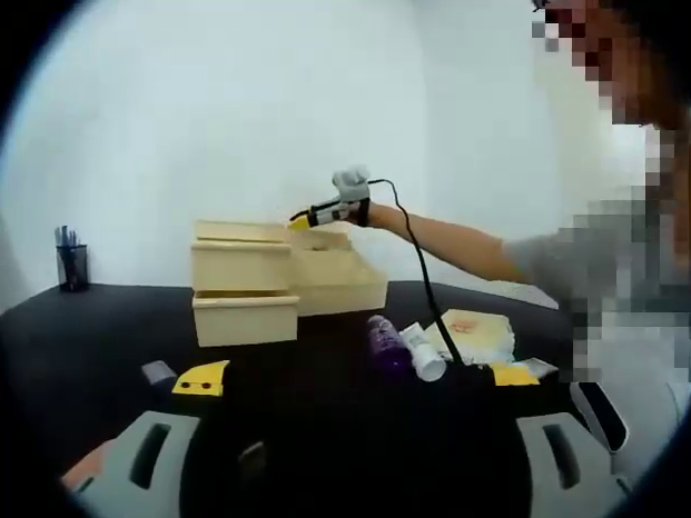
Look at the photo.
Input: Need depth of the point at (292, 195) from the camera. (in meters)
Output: 0.580 m
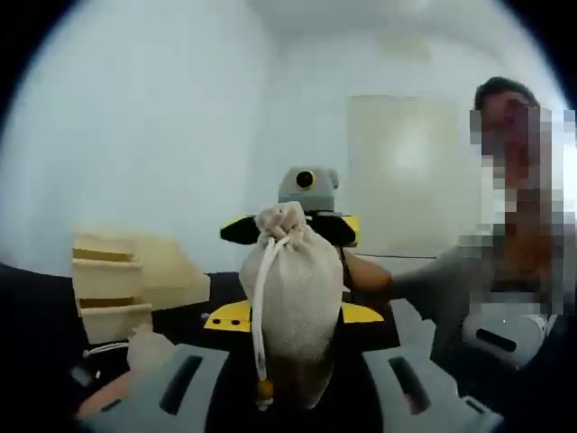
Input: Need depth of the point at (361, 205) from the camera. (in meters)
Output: 0.700 m
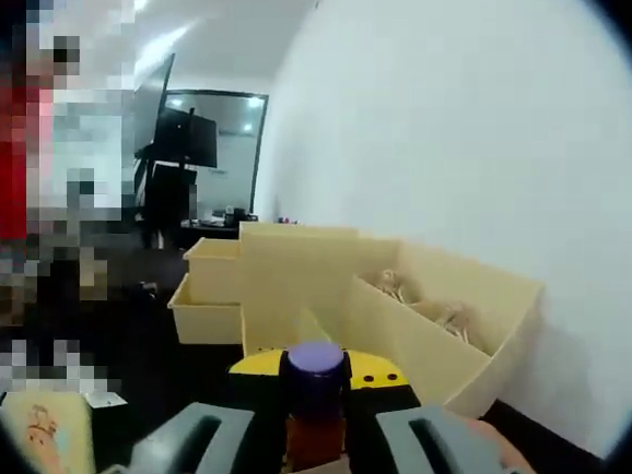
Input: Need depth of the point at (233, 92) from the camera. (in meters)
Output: 2.335 m
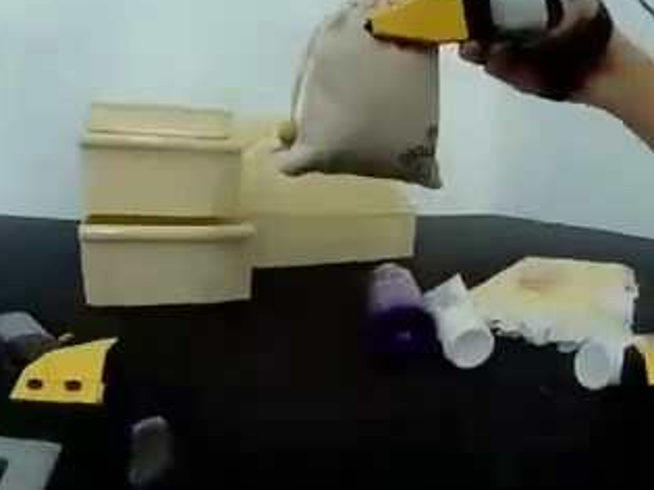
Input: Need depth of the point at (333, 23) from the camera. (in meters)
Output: 0.204 m
